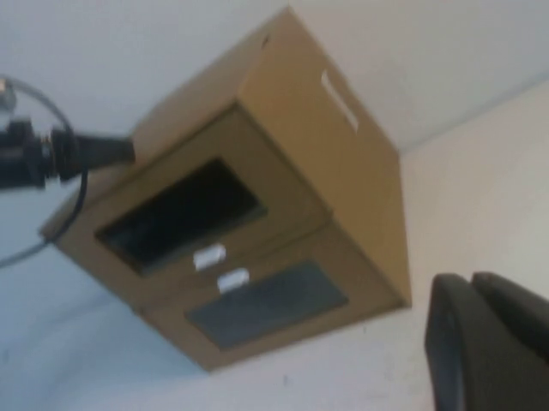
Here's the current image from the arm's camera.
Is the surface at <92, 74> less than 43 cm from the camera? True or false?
False

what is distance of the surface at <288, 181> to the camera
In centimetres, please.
44.6 cm

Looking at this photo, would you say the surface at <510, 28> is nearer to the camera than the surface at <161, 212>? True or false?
False

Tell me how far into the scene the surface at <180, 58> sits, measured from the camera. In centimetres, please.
74.4 cm

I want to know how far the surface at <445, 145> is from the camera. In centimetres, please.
72.0 cm

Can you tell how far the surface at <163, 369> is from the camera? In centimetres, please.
74.8 cm

